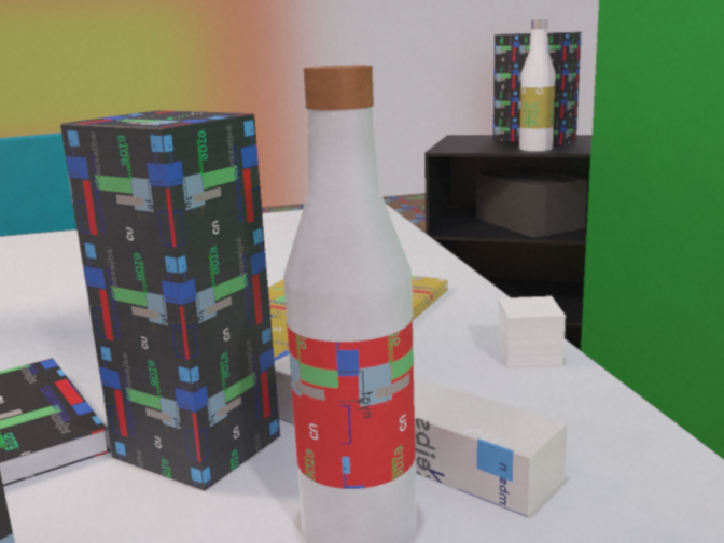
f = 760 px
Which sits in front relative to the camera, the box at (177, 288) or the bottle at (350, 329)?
the bottle
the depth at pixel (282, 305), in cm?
69.1 centimetres
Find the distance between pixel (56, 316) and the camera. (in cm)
72.2 centimetres
